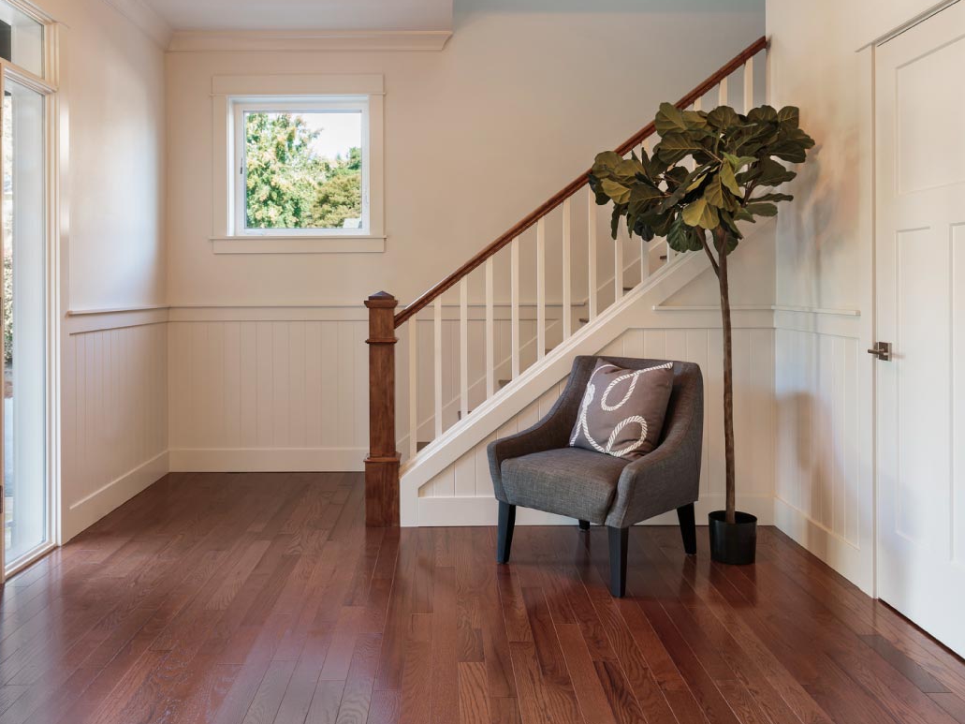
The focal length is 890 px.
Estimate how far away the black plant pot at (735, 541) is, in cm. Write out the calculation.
Edges: (736, 510), (736, 565)
True size ≈ 23.0 cm
Size in the image = 565 - 510 = 55 px
Distance = focal length · true size / size in the image = 890 · 23.0 / 55 = 372.2 cm
